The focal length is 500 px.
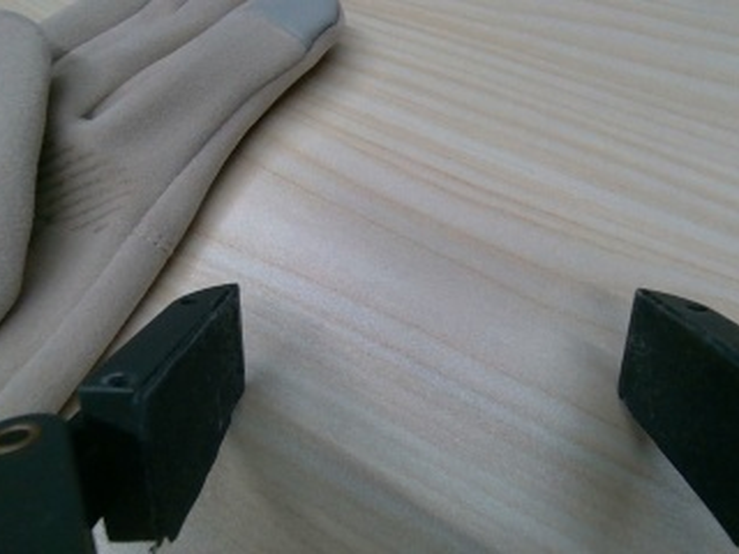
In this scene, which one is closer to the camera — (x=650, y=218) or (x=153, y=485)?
(x=153, y=485)

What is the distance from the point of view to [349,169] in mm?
134

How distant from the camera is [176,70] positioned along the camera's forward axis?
13.4 centimetres

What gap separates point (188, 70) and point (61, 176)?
4.2cm

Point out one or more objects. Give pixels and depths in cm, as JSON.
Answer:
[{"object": "glove", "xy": [21, 197], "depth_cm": 11.4}]

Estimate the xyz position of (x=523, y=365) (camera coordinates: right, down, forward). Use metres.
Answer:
(0.033, 0.019, 0.107)

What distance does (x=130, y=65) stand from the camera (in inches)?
5.54

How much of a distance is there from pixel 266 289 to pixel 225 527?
50 millimetres

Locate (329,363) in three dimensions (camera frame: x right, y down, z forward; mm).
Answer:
(-9, 19, 108)

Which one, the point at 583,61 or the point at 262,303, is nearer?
the point at 262,303

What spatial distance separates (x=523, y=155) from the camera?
135mm

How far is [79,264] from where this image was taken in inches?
4.76

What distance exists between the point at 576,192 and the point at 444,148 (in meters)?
0.037

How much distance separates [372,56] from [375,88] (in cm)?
1.5

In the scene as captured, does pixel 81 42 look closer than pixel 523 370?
No

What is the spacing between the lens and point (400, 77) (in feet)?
0.495

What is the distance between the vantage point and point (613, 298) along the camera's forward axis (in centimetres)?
11.4

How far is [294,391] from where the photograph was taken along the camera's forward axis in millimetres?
106
